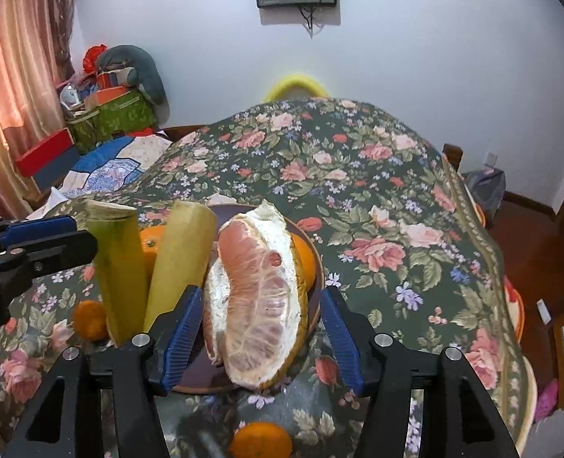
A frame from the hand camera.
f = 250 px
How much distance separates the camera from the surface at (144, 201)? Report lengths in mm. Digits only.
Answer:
326
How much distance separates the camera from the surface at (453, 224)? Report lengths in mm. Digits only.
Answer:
288
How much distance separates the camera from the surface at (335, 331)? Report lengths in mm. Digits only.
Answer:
89
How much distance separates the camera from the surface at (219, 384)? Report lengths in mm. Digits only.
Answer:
135
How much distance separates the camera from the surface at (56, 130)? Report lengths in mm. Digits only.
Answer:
1055
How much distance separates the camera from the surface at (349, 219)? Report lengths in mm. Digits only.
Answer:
287
